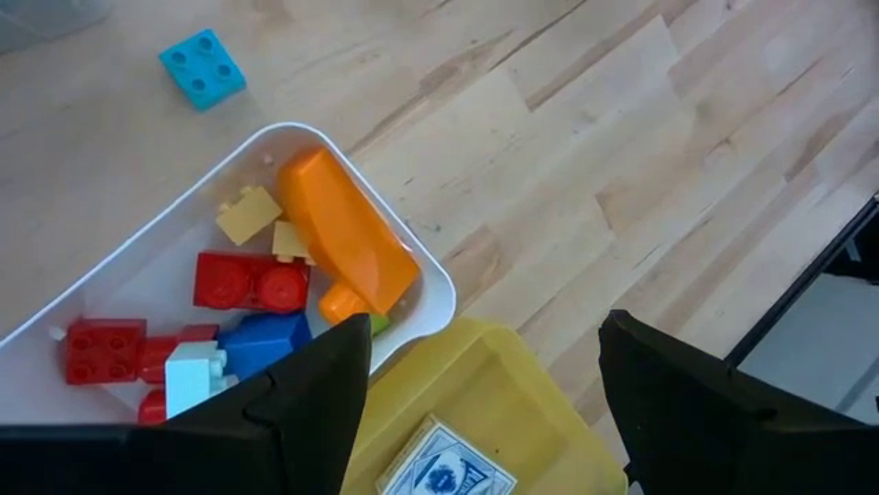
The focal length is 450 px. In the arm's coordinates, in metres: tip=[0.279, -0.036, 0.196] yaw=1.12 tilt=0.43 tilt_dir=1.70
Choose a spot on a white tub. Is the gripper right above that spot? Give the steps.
White tub: at (135, 286)
Where the gripper would land: (369, 257)
Gap right in the image ≈ -0.127 m
Gap up in the image ≈ -0.017 m
Image right, in the arm's axes = (cos(yaw), sin(yaw)) = (cos(1.12), sin(1.12)) = (0.436, 0.900)
Image up, in the arm's axes = (-sin(yaw), cos(yaw)) = (-0.900, 0.436)
Move = gap right × image right + gap up × image up = -0.127 × (0.436, 0.900) + (-0.017) × (-0.900, 0.436) = (-0.040, -0.122) m
Goal = tip + move = (0.279, -0.036) + (-0.040, -0.122) = (0.239, -0.158) m
Length of the move = √((-0.040)² + (-0.122)²) = 0.128 m
Lined up (within 0.02 m)? 0.128 ≥ 0.02, so no
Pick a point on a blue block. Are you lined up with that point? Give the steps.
Blue block: at (202, 69)
Where the gripper would land: (369, 257)
Gap right in the image ≈ -0.083 m
Gap up in the image ≈ 0.104 m
Image right, in the arm's axes = (cos(yaw), sin(yaw)) = (cos(1.12), sin(1.12)) = (0.436, 0.900)
Image up, in the arm's axes = (-sin(yaw), cos(yaw)) = (-0.900, 0.436)
Move = gap right × image right + gap up × image up = -0.083 × (0.436, 0.900) + 0.104 × (-0.900, 0.436) = (-0.130, -0.029) m
Goal = tip + move = (0.279, -0.036) + (-0.130, -0.029) = (0.149, -0.065) m
Length of the move = √((-0.130)² + (-0.029)²) = 0.133 m
Lined up (within 0.02 m)? 0.133 ≥ 0.02, so no
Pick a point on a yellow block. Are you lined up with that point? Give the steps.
Yellow block: at (245, 217)
Where the gripper would land: (369, 257)
Gap right in the image ≈ -0.064 m
Gap up in the image ≈ 0.022 m
Image right, in the arm's axes = (cos(yaw), sin(yaw)) = (cos(1.12), sin(1.12)) = (0.436, 0.900)
Image up, in the arm's axes = (-sin(yaw), cos(yaw)) = (-0.900, 0.436)
Move = gap right × image right + gap up × image up = -0.064 × (0.436, 0.900) + 0.022 × (-0.900, 0.436) = (-0.048, -0.048) m
Goal = tip + move = (0.279, -0.036) + (-0.048, -0.048) = (0.231, -0.084) m
Length of the move = √((-0.048)² + (-0.048)²) = 0.068 m
Lined up (within 0.02 m)? 0.068 ≥ 0.02, so no
